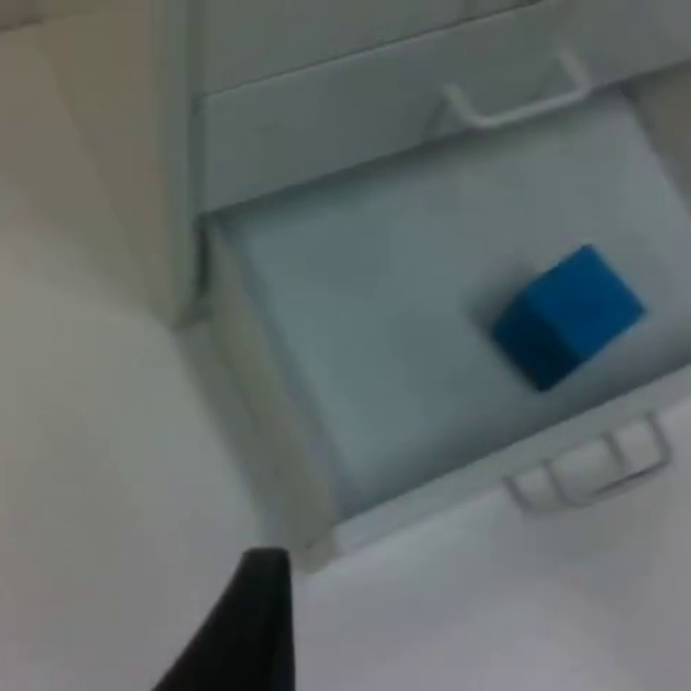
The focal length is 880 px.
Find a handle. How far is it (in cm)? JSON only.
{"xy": [464, 108], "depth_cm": 42.5}
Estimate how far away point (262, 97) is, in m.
0.365
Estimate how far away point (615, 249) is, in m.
0.551
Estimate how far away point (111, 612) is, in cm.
42.8
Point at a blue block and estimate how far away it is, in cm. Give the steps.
Position in the image: (579, 305)
Opposite edges: (512, 359), (617, 276)
Size in the image = sqrt((617 - 512)**2 + (359 - 276)**2) = 134 px
True size ~ 7.2 cm
Distance = focal length * true size / size in the image = 880 * 7.2 / 134 = 47.3 cm
